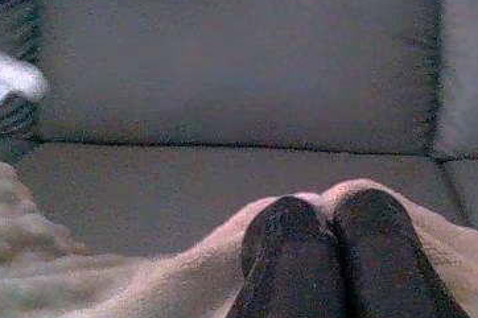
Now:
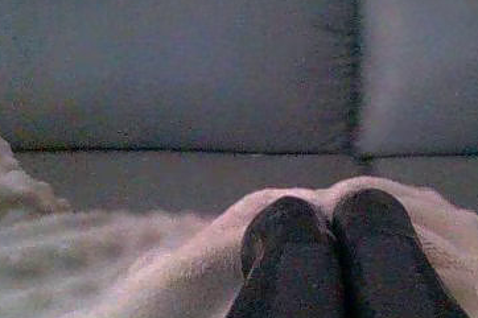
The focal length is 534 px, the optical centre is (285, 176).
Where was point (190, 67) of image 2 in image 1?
[286, 76]
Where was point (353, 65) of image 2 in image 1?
[433, 75]
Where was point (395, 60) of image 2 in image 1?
[473, 71]
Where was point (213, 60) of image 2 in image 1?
[306, 69]
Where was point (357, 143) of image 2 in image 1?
[435, 148]
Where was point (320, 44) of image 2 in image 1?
[403, 56]
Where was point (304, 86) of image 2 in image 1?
[387, 94]
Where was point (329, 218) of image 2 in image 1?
on the gripper
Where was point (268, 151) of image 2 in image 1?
[353, 153]
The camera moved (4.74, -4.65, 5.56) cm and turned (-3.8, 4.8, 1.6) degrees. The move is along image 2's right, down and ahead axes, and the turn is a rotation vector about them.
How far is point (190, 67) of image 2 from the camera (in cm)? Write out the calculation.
Match in image 1: (286, 76)
Lens distortion: small
Without the rotation = (286, 76) rotated by (3.8, -4.8, -1.6) degrees = (237, 39)
Disparity in x = 237 - 190 = 47 px
Pixels from centre = 237 - 285 = -48 px
Depth = (focal length * move right - pixels from centre * move ahead) / disparity = (534 * 4.74 - (-48) * 5.56) / 47 = (2531.16 - (-266.88)) / 47 = 2798.04 / 47 = 59.5 cm
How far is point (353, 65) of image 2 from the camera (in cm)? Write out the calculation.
Match in image 1: (433, 75)
Lens distortion: small
Without the rotation = (433, 75) rotated by (3.8, -4.8, -1.6) degrees = (384, 37)
Disparity in x = 384 - 353 = 31 px
Pixels from centre = 384 - 285 = 99 px
Depth = (focal length * move right - pixels from centre * move ahead) / disparity = (534 * 4.74 - 99 * 5.56) / 31 = (2531.16 - 550.44) / 31 = 1980.72 / 31 = 63.9 cm
